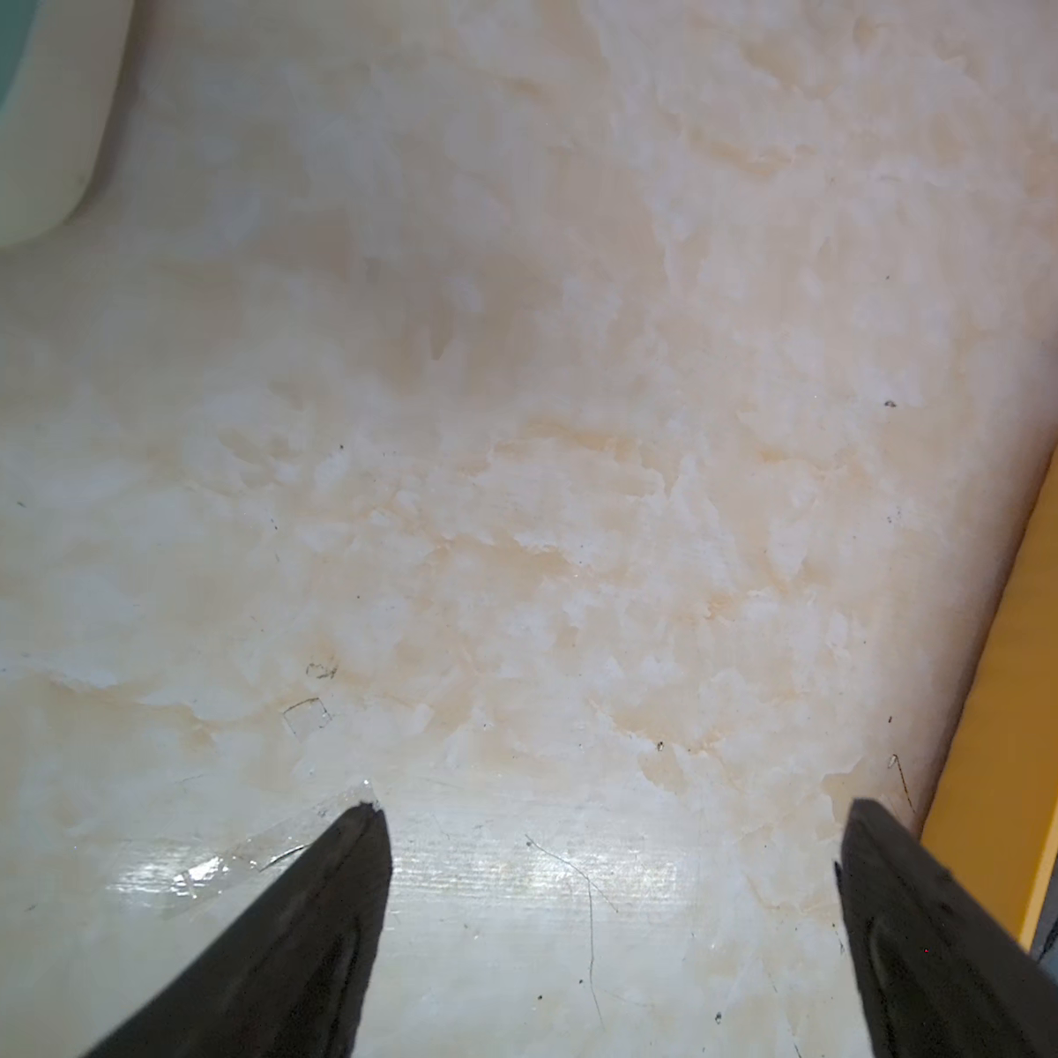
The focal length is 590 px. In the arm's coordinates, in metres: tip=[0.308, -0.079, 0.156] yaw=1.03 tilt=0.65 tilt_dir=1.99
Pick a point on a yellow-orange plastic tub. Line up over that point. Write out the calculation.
Yellow-orange plastic tub: pixel (1031, 711)
Going straight down, the gripper lands at: (456, 674)
Error right in the image ≈ 0.267 m
Error up in the image ≈ -0.031 m
Image right, in the arm's axes = (cos(yaw), sin(yaw)) = (cos(1.03), sin(1.03)) = (0.515, 0.857)
Image up, in the arm's axes = (-sin(yaw), cos(yaw)) = (-0.857, 0.515)
Move = error right * image right + error up * image up = 0.267 * (0.515, 0.857) + (-0.031) * (-0.857, 0.515) = (0.164, 0.213) m
Target = tip + move = (0.308, -0.079) + (0.164, 0.213) = (0.472, 0.134) m
Length of the move = sqrt(0.164^2 + 0.213^2) = 0.269 m
Lined up to begin with (within 0.02 m)? 0.269 >= 0.02, so no
